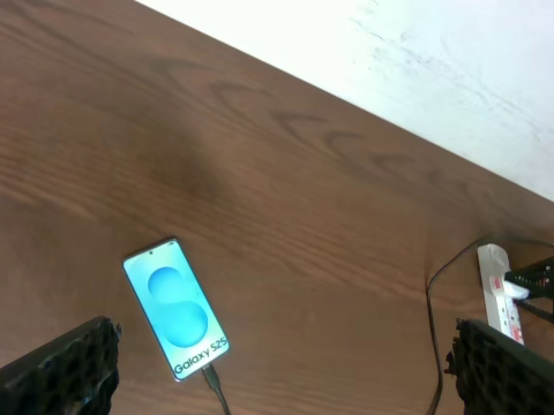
Along the viewing direction, how far away is the spot at [79, 314]?
(1) 38.6 cm (2) 21.1 cm

(1)

Judge whether the spot at [392, 120] lies more than 120 cm away from the camera.
(1) Yes (2) No

(2)

Depth order question: does the spot at [121, 201] come after the spot at [366, 186] going away from the camera?
(1) Yes (2) No

(2)

Not the pixel distance, the real one: how far is the spot at [468, 45] from the spot at [392, 120]?
(1) 12.8 cm (2) 19.3 cm

(2)

What's the z-distance of the spot at [468, 45] from the camera?
(1) 57.4 cm (2) 85.9 cm

(1)

depth check: the spot at [309, 111] vs the spot at [242, 330], which is farther
(1) the spot at [309, 111] (2) the spot at [242, 330]

(1)

